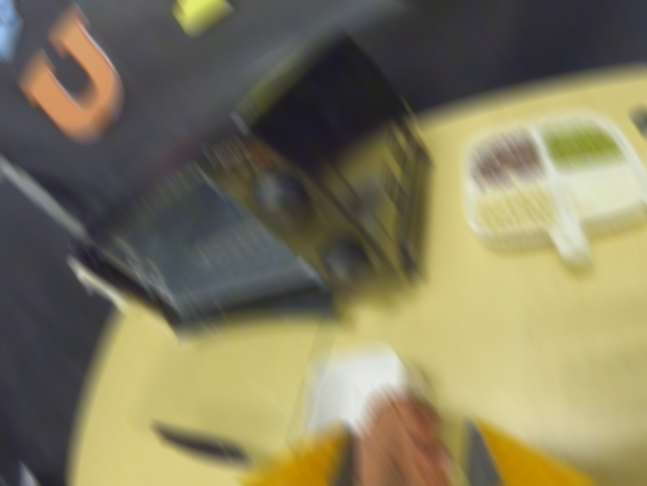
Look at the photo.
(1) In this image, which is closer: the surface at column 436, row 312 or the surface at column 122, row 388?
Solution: The surface at column 436, row 312, by the look of it.
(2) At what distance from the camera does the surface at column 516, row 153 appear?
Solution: About 31.9 centimeters.
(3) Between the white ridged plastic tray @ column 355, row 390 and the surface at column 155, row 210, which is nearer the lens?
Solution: The white ridged plastic tray @ column 355, row 390, it seems.
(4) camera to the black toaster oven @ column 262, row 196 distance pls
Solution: Depth: 22.8 centimeters.
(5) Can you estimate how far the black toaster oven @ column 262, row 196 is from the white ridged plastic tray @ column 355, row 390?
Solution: I get 16.1 centimeters.
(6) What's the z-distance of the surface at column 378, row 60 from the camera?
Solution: Somewhere near 51.3 centimeters.
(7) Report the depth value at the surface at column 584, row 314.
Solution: Somewhere near 19.8 centimeters.
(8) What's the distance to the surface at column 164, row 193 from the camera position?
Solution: That's 26.4 centimeters.
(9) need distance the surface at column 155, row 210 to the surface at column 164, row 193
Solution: Approximately 24.2 centimeters.
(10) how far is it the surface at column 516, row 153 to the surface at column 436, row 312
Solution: Estimated: 19.4 centimeters.
